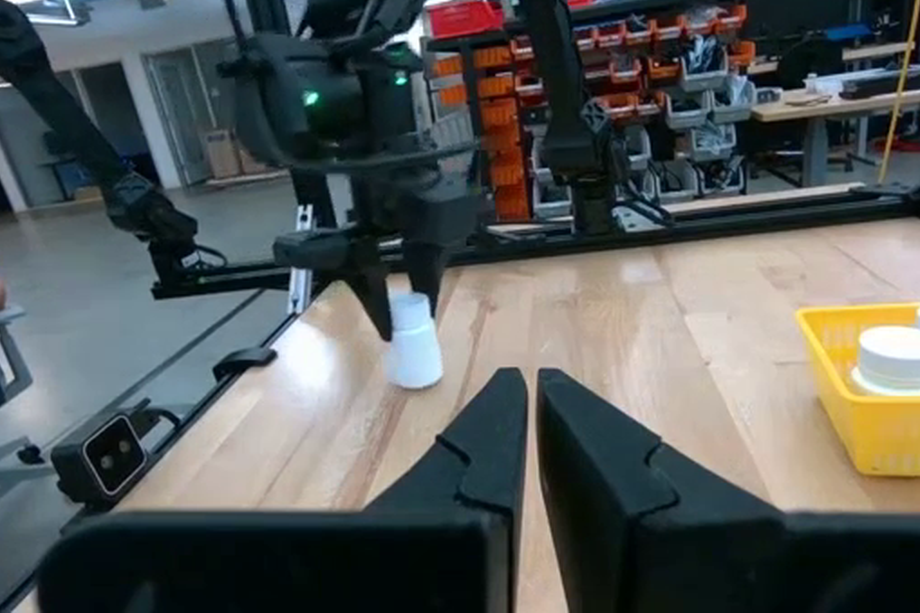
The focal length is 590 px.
- Jaw opening for the pill bottle located at [416, 351]? In inches, please.
- 1.5 inches
- Give me a length estimate for the pill bottle located at [416, 351]. In inches, please.
- 3.2 inches
- At what distance from the camera does the pill bottle located at [416, 351] appear? In inches, please.
- 18.8 inches
